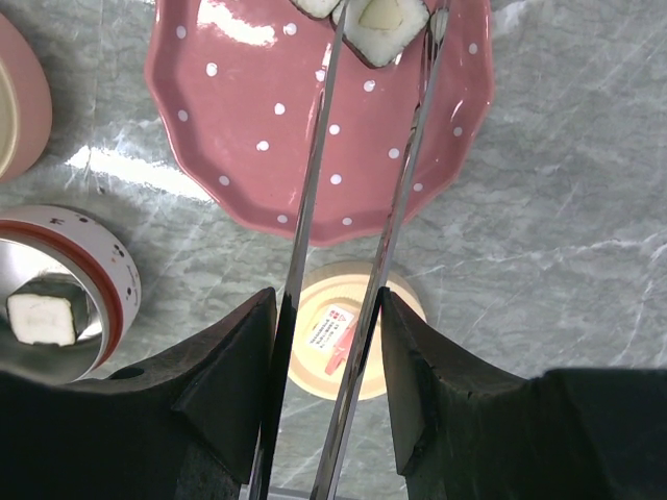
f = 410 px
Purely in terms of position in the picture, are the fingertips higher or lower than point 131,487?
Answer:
The fingertips are higher in the picture.
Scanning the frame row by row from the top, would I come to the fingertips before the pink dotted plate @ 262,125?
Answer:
No.
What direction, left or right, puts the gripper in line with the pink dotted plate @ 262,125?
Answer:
The answer is left.
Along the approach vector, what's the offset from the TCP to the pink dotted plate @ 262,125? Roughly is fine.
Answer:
138 mm in the pointing direction.
